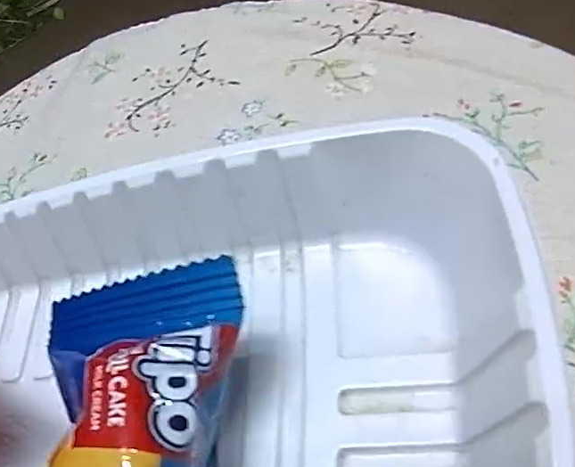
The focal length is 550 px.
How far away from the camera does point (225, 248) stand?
168 mm

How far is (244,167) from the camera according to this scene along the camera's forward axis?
6.03 inches

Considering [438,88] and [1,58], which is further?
[1,58]

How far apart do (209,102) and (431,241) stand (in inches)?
4.58

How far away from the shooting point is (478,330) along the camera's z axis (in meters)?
0.126

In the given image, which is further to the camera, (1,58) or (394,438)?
(1,58)

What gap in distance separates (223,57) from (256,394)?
165 mm

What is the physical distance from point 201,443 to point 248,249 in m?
0.071

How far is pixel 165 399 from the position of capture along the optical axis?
0.107 metres

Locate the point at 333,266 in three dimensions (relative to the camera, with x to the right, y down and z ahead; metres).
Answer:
(0.013, 0.009, 0.158)

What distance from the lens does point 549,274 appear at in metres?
0.143

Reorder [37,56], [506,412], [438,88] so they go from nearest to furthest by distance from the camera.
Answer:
[506,412]
[438,88]
[37,56]

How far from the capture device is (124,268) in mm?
174

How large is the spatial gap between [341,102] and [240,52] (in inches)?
2.56

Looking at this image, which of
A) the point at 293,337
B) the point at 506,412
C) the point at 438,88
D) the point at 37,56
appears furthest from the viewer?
the point at 37,56

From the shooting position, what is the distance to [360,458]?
4.80 inches

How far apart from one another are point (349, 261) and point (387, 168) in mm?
29

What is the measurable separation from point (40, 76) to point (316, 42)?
0.552 ft

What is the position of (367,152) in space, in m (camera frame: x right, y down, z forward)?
(0.022, -0.023, 0.148)

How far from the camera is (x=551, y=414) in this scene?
0.092 metres

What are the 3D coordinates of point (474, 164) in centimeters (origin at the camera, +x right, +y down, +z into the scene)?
(4.8, -2.0, 13.6)

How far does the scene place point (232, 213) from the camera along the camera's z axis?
0.528 ft

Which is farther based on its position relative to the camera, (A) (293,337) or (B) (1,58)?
(B) (1,58)
